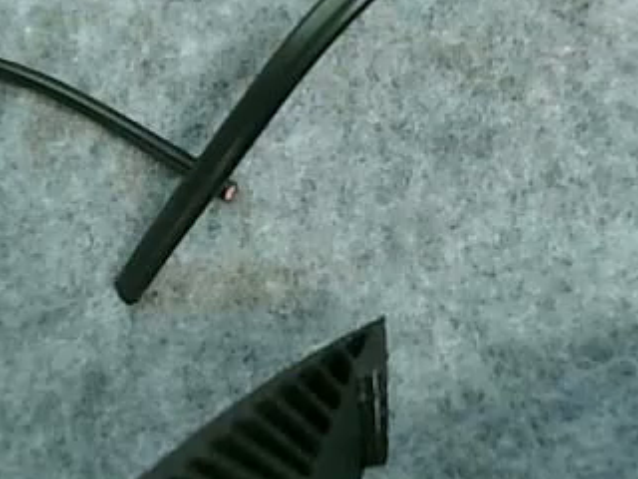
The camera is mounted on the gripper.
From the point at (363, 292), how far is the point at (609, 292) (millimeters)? around 36 millimeters
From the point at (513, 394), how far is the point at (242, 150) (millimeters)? around 52 millimeters
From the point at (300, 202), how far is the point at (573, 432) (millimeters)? around 53 millimeters
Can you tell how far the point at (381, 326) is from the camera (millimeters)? around 126 millimeters
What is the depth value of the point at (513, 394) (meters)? around 0.13 meters
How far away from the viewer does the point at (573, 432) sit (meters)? around 0.13 meters
